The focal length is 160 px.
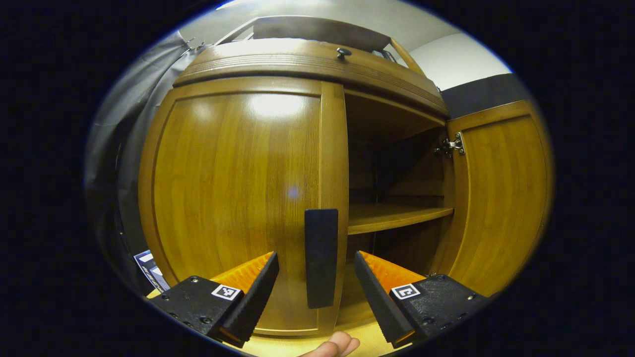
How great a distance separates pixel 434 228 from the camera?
0.29 metres

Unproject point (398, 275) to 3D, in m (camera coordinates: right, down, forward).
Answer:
(0.061, 0.080, 0.087)

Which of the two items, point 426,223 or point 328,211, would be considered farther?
point 426,223

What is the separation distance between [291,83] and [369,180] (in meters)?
0.46

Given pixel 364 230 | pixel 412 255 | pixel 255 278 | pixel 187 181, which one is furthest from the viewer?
pixel 412 255

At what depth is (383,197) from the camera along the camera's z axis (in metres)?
0.51

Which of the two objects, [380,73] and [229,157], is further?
[380,73]

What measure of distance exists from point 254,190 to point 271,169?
0.03 metres

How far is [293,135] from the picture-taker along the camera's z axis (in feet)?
0.51

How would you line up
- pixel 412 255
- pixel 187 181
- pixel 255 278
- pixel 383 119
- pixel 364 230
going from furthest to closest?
1. pixel 412 255
2. pixel 383 119
3. pixel 364 230
4. pixel 187 181
5. pixel 255 278

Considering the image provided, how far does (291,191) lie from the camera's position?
15.2 cm

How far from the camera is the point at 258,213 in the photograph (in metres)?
0.14

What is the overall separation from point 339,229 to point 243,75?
247mm

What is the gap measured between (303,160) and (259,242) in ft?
0.34

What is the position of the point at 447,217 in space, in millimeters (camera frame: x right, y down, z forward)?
(292, 92, 254)

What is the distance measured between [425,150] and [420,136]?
0.05 meters

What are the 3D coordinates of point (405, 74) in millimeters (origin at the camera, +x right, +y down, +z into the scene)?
(183, -251, 216)

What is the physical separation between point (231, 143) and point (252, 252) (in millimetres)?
127

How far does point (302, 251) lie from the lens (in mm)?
148

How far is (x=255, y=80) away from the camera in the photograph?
149 mm

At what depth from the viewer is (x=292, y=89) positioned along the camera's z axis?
0.16m

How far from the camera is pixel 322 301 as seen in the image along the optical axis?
124 mm

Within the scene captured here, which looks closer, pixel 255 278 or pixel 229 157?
pixel 255 278
